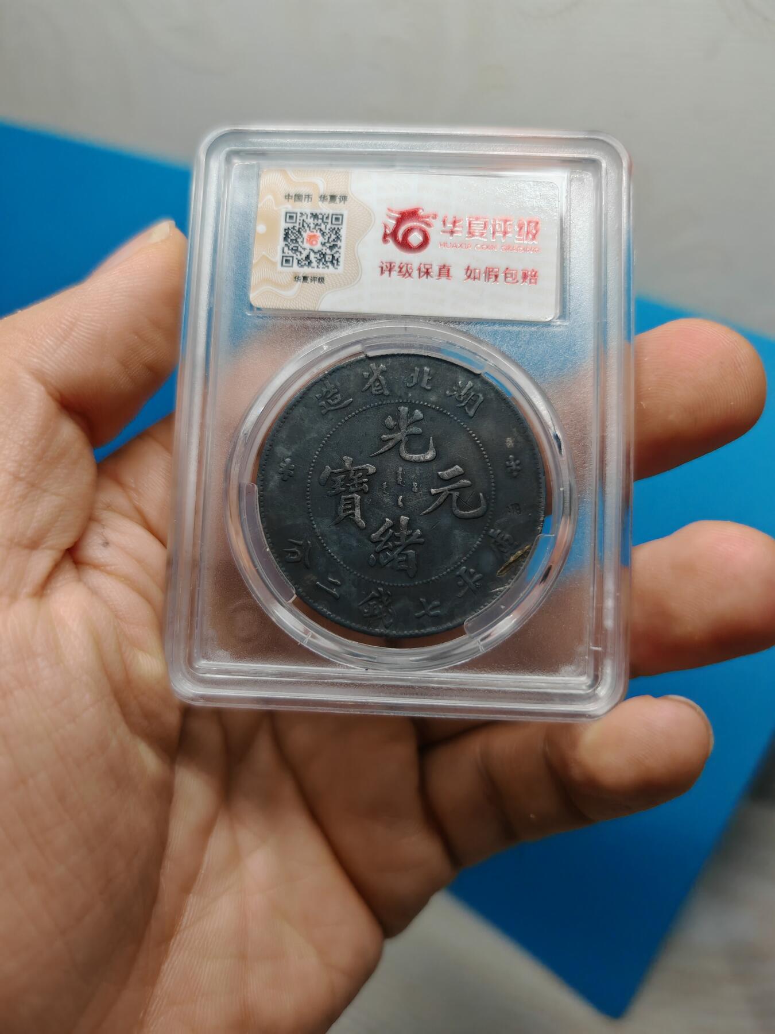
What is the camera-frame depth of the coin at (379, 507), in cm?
11.1
